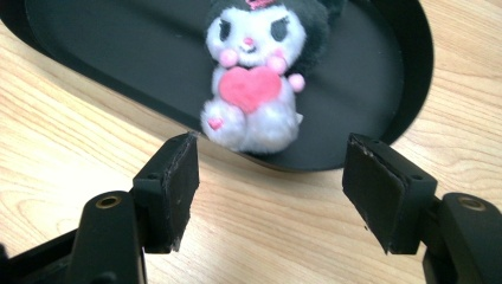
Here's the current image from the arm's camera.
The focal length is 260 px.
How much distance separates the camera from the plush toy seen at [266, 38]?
0.143 m
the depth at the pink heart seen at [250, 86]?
0.136 m
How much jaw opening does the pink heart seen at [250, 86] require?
0.031 m
